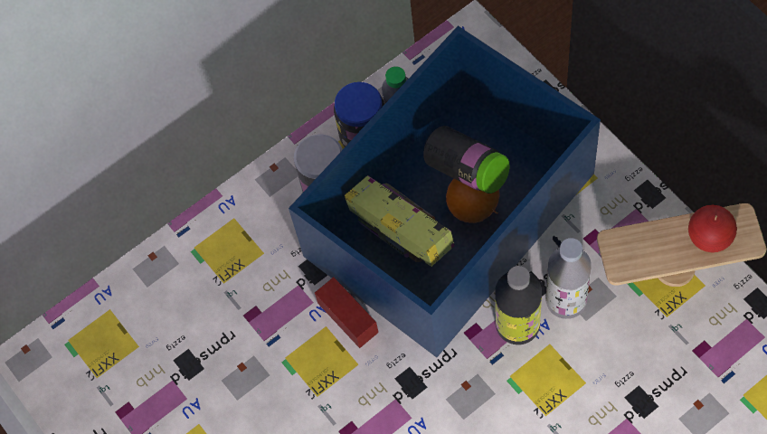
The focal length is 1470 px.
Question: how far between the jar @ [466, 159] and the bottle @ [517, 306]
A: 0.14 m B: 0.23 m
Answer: B

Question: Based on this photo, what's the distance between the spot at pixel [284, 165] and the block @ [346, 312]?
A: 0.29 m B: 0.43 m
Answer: A

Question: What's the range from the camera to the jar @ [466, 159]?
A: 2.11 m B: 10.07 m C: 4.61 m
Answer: A

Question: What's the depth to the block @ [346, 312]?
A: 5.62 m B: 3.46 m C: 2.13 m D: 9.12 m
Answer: C

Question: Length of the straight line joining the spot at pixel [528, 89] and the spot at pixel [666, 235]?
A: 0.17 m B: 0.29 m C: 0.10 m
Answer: B

